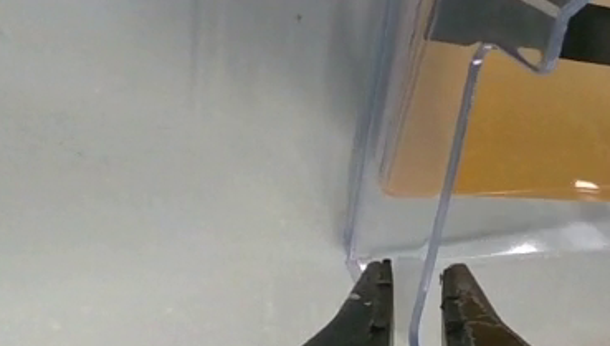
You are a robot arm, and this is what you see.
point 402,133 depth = 0.165 m
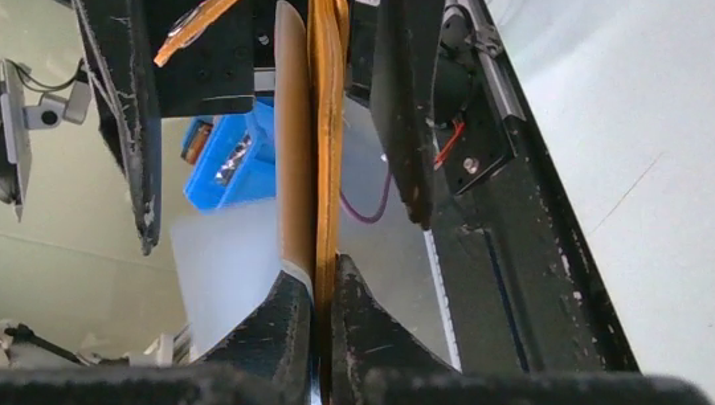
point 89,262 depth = 1.632 m
